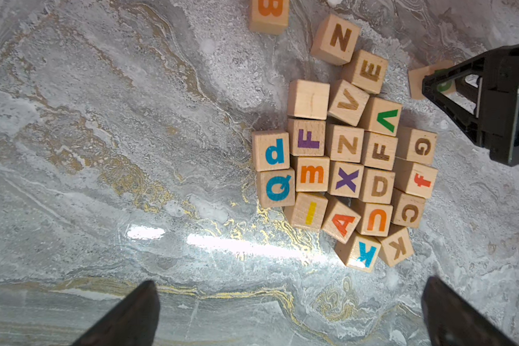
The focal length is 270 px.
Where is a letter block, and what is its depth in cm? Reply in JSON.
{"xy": [336, 37], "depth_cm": 22.8}
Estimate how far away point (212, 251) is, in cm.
25.2
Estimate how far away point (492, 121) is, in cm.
17.3
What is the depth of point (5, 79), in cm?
20.2
